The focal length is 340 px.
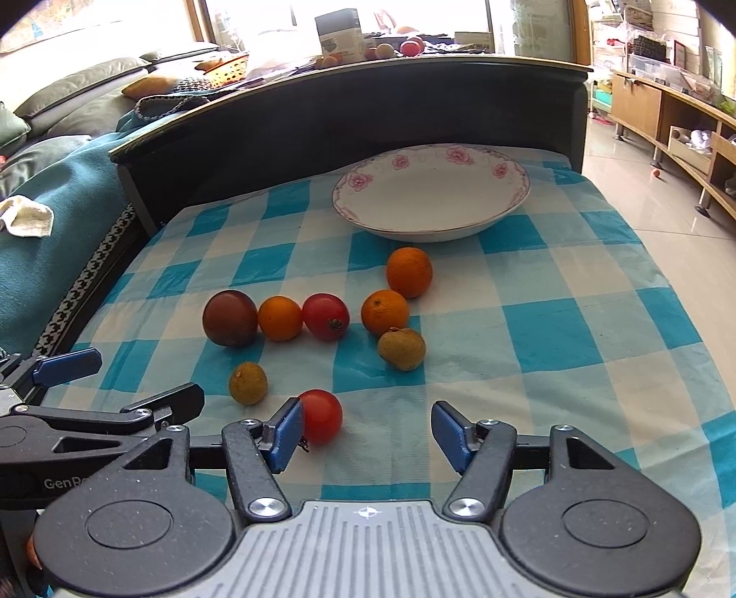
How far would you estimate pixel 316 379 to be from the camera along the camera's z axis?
20.7cm

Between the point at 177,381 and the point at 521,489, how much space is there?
23.6cm

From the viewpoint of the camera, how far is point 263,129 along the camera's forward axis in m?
0.34

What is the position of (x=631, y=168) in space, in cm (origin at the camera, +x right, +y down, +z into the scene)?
(108.6, -64.7, 98.7)

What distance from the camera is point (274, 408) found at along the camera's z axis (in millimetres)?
197

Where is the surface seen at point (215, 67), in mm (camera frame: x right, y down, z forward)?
(-610, -1024, 966)

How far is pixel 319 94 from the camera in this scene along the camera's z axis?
1.011ft

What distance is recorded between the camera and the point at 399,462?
160mm

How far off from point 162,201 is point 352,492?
1.614 ft

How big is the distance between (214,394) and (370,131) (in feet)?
1.05

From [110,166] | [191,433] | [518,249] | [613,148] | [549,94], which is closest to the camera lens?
[191,433]

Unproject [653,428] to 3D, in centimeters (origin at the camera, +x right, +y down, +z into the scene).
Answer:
(15.5, 5.7, 13.1)

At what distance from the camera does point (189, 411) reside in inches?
5.73

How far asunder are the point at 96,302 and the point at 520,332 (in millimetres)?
512

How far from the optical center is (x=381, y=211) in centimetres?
30.9

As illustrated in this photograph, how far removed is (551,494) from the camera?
5.4 cm

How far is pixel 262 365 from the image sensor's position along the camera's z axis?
0.22 meters

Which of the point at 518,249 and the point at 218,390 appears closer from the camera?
the point at 218,390

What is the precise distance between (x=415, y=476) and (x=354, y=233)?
0.751ft

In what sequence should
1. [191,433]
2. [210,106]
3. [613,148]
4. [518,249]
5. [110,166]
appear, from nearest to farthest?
[191,433]
[518,249]
[210,106]
[110,166]
[613,148]

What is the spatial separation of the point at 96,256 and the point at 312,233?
32.9 cm

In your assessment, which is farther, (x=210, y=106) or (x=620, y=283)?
(x=210, y=106)
